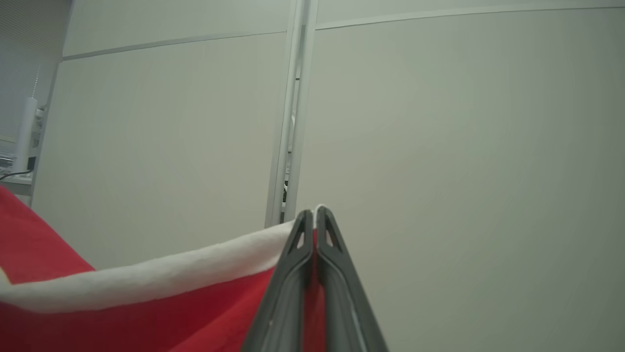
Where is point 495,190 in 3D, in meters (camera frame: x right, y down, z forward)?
(0.370, -0.012, 0.476)

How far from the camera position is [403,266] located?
20.26 inches

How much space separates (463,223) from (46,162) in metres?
1.391

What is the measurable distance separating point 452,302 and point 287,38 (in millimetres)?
746

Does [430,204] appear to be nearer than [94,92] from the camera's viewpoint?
Yes

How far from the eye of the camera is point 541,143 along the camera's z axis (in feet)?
1.502

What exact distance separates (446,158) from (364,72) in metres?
0.278

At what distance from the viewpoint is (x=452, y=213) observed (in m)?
0.496

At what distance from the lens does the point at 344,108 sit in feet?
1.923

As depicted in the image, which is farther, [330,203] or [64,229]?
[64,229]

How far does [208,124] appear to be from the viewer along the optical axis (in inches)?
27.05

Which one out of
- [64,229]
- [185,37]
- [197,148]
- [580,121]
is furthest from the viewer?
[64,229]

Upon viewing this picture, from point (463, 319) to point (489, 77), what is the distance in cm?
50.2

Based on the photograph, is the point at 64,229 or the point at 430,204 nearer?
the point at 430,204

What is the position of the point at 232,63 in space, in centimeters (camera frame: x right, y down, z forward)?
(-22.6, -37.9, 68.5)

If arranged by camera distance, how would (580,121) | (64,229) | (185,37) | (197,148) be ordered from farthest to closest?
(64,229)
(185,37)
(197,148)
(580,121)

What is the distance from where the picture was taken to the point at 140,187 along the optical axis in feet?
2.401

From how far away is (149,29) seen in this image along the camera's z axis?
0.794m

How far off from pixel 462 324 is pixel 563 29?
640 millimetres

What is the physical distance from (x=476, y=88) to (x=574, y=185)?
0.869 ft

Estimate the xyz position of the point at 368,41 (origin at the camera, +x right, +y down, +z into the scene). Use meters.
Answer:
(0.138, -0.377, 0.581)

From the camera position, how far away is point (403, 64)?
55.1 centimetres

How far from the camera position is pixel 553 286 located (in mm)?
431
